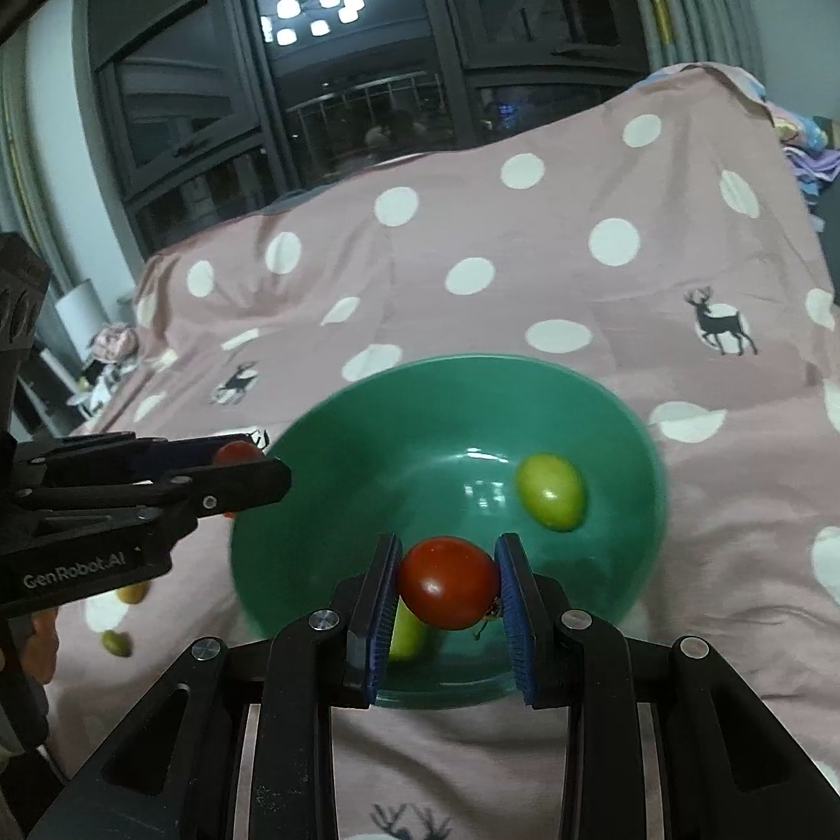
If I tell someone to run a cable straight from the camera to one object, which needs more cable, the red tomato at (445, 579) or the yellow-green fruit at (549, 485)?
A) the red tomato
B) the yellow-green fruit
B

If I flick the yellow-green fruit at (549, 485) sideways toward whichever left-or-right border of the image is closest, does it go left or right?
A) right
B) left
A

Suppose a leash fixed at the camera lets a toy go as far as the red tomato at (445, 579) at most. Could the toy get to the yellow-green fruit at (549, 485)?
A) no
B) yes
A

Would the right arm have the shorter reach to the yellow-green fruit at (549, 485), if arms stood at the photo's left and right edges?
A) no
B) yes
B

